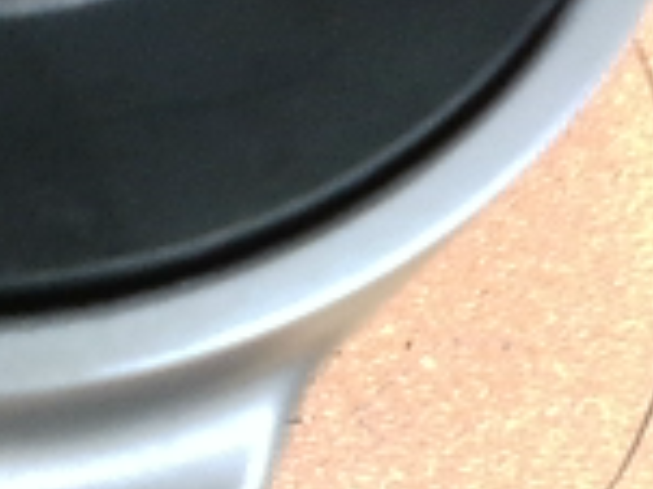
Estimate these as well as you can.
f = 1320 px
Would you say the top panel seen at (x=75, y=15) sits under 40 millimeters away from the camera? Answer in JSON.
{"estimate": false}

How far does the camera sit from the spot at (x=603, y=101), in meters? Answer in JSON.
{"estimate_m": 0.452}

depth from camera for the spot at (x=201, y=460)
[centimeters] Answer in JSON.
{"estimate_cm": 9.4}

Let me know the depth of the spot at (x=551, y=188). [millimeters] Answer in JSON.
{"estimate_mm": 439}

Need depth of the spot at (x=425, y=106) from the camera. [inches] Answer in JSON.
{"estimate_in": 3.6}

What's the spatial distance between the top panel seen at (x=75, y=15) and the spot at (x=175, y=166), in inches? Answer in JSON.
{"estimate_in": 0.5}

